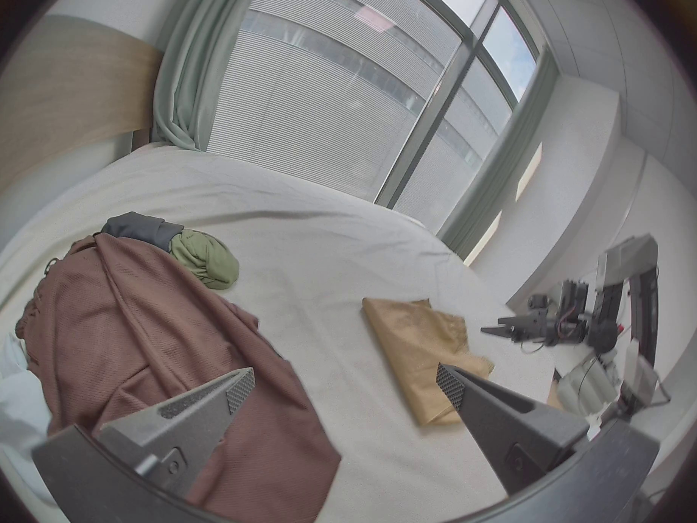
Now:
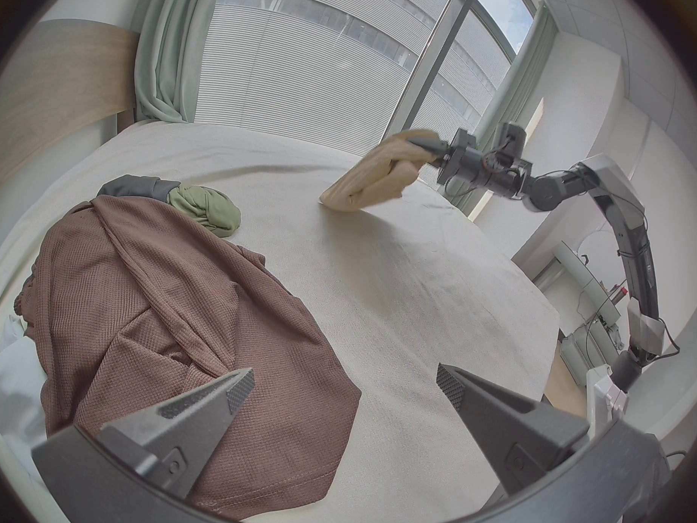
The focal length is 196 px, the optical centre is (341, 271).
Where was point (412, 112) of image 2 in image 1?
[417, 155]
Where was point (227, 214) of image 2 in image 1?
[226, 267]
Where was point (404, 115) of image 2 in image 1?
[409, 158]
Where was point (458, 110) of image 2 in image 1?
[460, 153]
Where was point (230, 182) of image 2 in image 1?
[232, 226]
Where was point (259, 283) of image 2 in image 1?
[251, 346]
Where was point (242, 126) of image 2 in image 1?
[251, 160]
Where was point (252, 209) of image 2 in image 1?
[251, 260]
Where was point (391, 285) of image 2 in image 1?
[380, 346]
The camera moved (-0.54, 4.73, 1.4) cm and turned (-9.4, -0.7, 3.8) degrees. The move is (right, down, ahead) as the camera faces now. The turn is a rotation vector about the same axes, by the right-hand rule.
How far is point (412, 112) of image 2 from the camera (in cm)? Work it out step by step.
Match in image 1: (417, 155)
Lens distortion: too large to triangulate
Depth ≈ 109.1 cm
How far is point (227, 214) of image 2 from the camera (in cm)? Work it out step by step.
Match in image 1: (226, 267)
Lens distortion: too large to triangulate
Depth ≈ 26.9 cm
